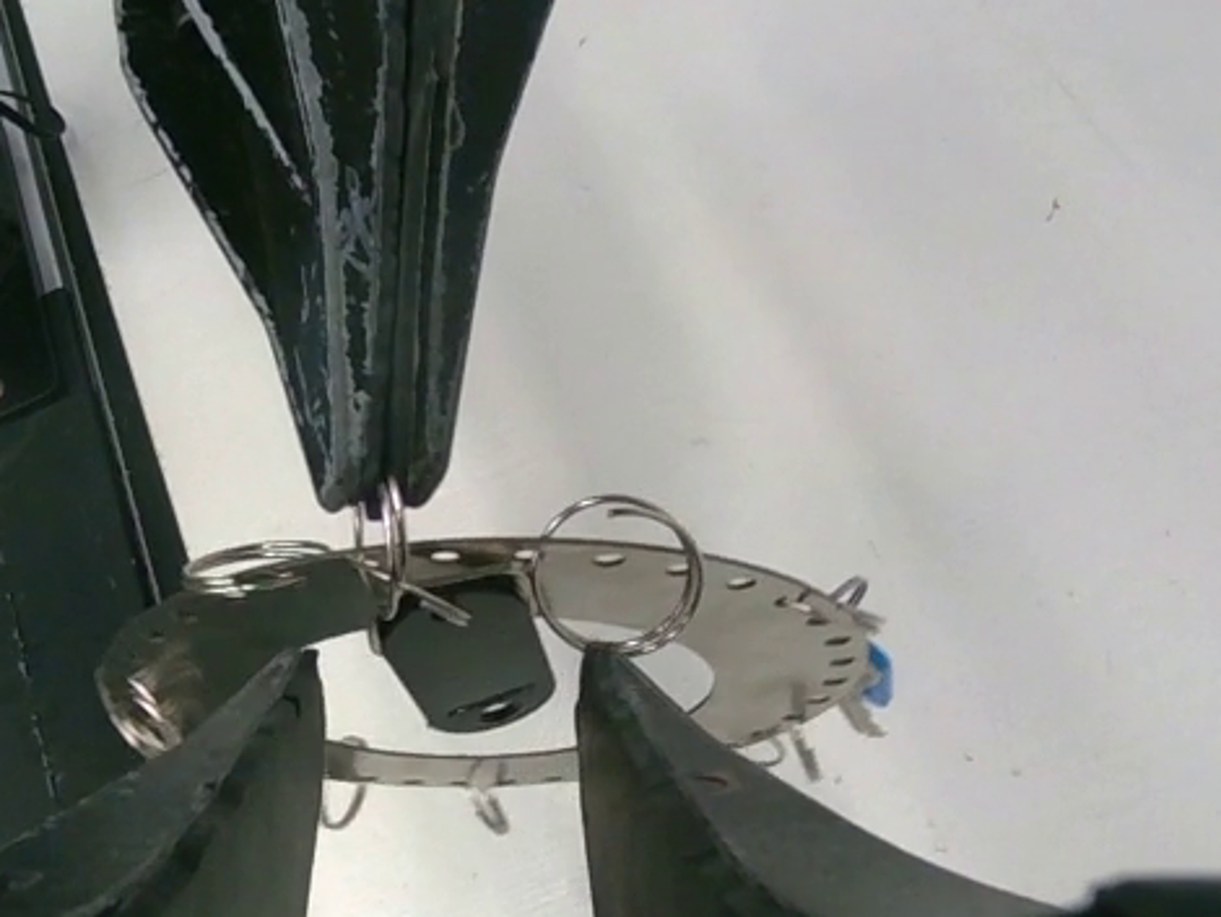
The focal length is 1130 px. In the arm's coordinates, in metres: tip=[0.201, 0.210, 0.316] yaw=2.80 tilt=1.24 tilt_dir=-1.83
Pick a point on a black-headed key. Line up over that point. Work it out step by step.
Black-headed key: pixel (471, 661)
Where the gripper would land: (466, 690)
Offset right in the picture ≈ 0.001 m
Offset up in the picture ≈ 0.004 m
Picture right, in the arm's axes = (cos(yaw), sin(yaw)) = (cos(2.80), sin(2.80)) = (-0.942, 0.335)
Picture up, in the arm's axes = (-sin(yaw), cos(yaw)) = (-0.335, -0.942)
Move = offset right × picture right + offset up × picture up = 0.001 × (-0.942, 0.335) + 0.004 × (-0.335, -0.942) = (-0.002, -0.003) m
Target = tip + move = (0.201, 0.210) + (-0.002, -0.003) = (0.199, 0.207) m
Length of the move = √((-0.002)² + (-0.003)²) = 0.004 m
Lined up already (within 0.02 m)? 0.004 < 0.02, so yes
